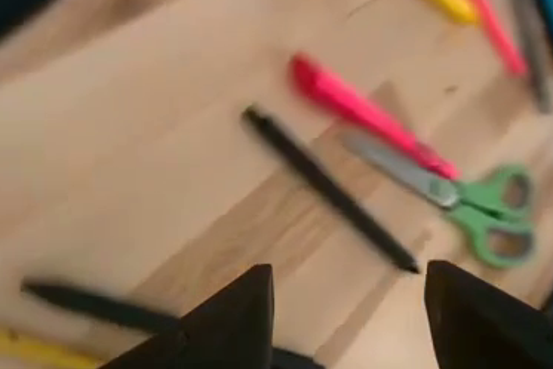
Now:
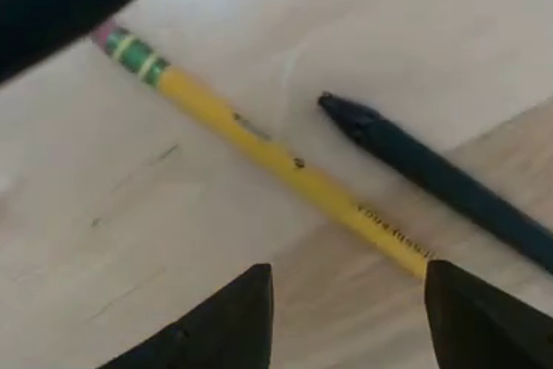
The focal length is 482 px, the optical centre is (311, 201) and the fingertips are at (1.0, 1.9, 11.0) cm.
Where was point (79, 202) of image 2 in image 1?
out of view
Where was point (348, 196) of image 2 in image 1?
[60, 347]
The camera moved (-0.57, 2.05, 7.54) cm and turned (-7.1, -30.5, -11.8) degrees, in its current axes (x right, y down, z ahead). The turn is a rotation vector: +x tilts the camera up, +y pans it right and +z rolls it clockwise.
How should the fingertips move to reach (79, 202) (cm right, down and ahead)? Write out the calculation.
Same point in image 1: out of view, so can't triangulate
Estimated depth ≈ 12.4 cm
Right of the camera = (x − centre x) × depth / focal length = (79 − 311) × 12.4 / 482 = -6.0 cm
Down from the camera = (y − centre y) × depth / focal length = (202 − 201) × 12.4 / 482 = 0.0 cm
From the fingertips = (right, down, depth) − fingertips = (-6.0, 0.0, 12.4) − (1.0, 1.9, 11.0) = (-7.0, -1.9, 1.4) cm
Between the fingers? no
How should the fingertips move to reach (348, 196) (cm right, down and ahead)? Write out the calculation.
Same point in image 1: (60, 347)
Lens distortion: small
Without the rotation = (60, 347) rotated by (7.1, 30.5, 11.8) degrees = (322, 248)
Disparity in y = 248 − 196 = 52 px
Pixels from centre = 248 − 201 = 47 px
Depth = (focal length × move down − pixels from centre × move ahead) / disparity = (482 × 2.05 − 47 × 7.54) / 52 = (988.1 − 354.38) / 52 = 633.72 / 52 = 12.2 cm
Right of the camera = (x − centre x) × depth / focal length = (348 − 311) × 12.2 / 482 = 0.9 cm
Down from the camera = (y − centre y) × depth / focal length = (196 − 201) × 12.2 / 482 = -0.1 cm
From the fingertips = (right, down, depth) − fingertips = (0.9, -0.1, 12.2) − (1.0, 1.9, 11.0) = (-0.1, -2.0, 1.2) cm
Between the fingers? no
